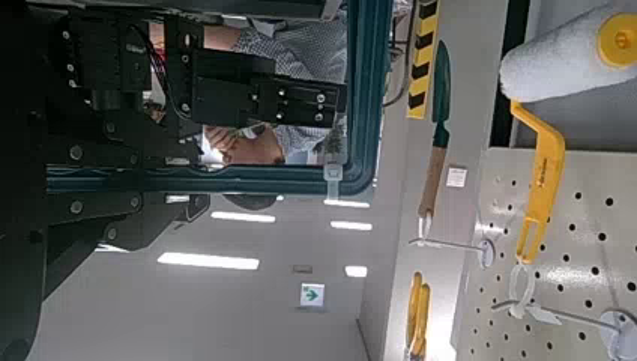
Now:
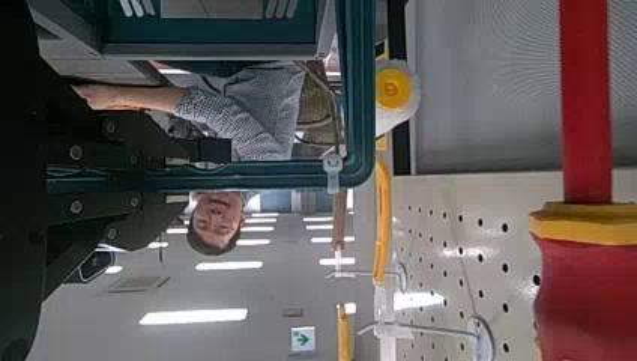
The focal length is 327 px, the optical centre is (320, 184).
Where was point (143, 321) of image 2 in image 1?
[161, 259]
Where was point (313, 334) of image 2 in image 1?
[322, 291]
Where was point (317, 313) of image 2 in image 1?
[326, 272]
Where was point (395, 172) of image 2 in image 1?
[492, 143]
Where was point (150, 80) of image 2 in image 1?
[209, 17]
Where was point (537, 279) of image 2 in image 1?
out of view
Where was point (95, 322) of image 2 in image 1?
[115, 256]
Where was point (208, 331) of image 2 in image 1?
[220, 276]
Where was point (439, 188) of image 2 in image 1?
[573, 166]
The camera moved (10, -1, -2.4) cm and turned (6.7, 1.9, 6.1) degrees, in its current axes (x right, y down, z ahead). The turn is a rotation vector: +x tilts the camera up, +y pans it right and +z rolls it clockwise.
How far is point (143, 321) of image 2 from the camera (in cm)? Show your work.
Same point in image 1: (161, 259)
Lens distortion: small
With the camera's turn undone = (161, 259) rotated by (-6.7, -1.9, -6.1) degrees = (152, 320)
Disparity in x = 152 - 143 = 9 px, too small to triangulate
Depth ≈ 333.1 cm
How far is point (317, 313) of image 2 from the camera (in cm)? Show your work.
Same point in image 1: (326, 272)
Lens distortion: small
With the camera's turn undone = (326, 272) rotated by (-6.7, -1.9, -6.1) degrees = (327, 314)
Disparity in x = 327 - 317 = 10 px
Pixels from centre = 327 - 320 = 7 px
Depth = (focal length * move right - pixels from centre * move ahead) / disparity = (327 * 10 - 7 * (-2.4)) / 10 = (3270 - (-16.8)) / 10 = 3286.8 / 10 = 328.7 cm
